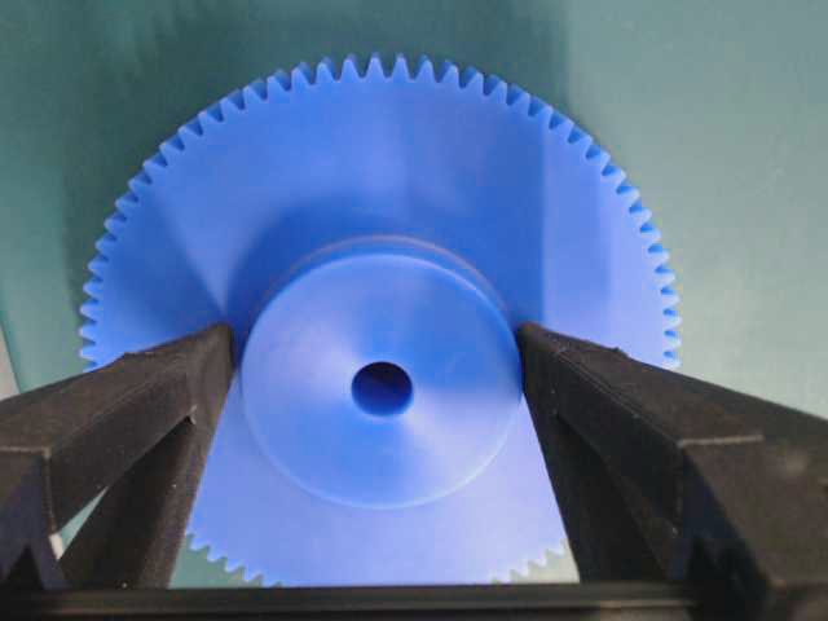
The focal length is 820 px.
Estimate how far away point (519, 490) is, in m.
0.189
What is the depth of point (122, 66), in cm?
16.8
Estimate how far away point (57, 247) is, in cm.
18.2
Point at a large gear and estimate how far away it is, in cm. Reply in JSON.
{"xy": [390, 194], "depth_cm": 16.6}
